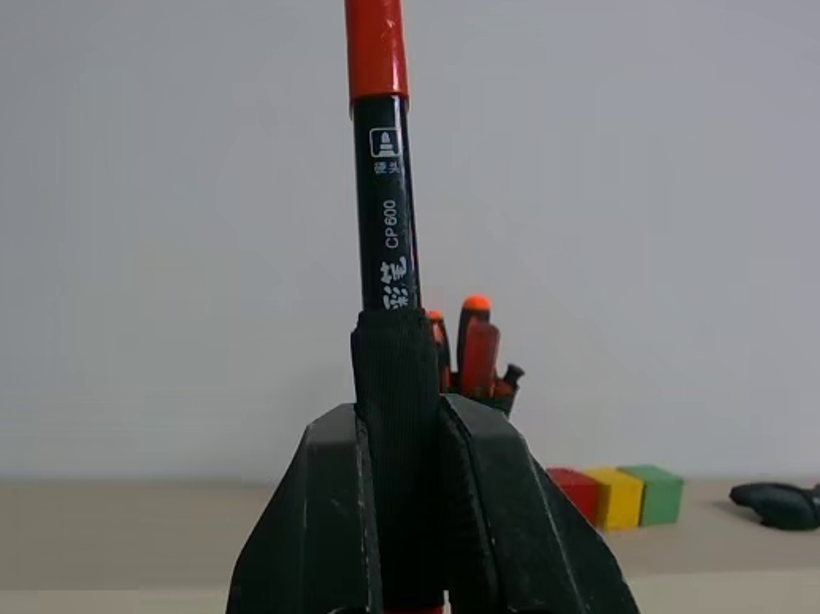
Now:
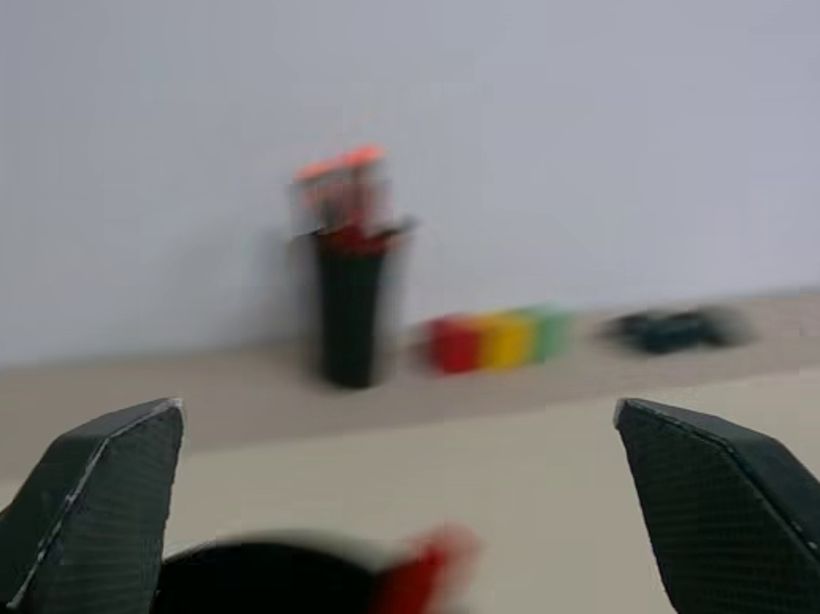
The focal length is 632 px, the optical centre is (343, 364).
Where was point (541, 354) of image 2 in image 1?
[647, 517]
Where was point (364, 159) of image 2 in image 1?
[474, 309]
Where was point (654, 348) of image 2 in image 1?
[769, 523]
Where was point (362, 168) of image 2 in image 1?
[472, 317]
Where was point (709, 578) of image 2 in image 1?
on the gripper
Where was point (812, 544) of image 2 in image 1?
on the gripper
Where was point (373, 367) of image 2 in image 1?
hidden
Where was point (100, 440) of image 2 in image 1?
on the gripper
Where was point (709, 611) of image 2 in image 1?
on the gripper
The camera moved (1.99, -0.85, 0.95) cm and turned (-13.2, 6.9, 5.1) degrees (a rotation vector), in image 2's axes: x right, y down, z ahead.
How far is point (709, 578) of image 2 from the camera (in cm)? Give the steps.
In image 1: it moves with the camera, so can't triangulate
Estimated depth ≈ 7.7 cm
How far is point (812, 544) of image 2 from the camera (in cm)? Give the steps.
In image 1: it moves with the camera, so can't triangulate
Estimated depth ≈ 6.0 cm
